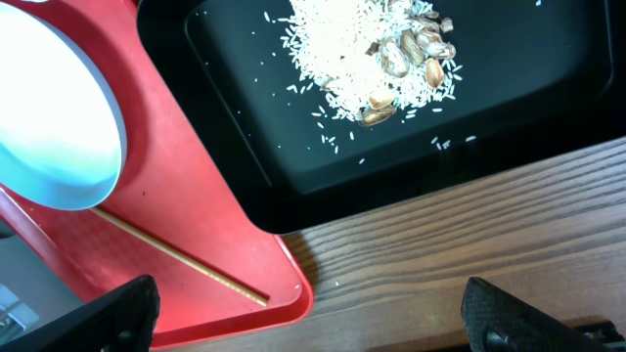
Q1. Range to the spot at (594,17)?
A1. 7.2 inches

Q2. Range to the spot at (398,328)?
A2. 12.9 inches

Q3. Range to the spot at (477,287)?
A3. 3.4 inches

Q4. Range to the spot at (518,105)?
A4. 8.3 inches

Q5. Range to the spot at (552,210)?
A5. 9.5 inches

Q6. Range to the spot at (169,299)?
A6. 15.0 inches

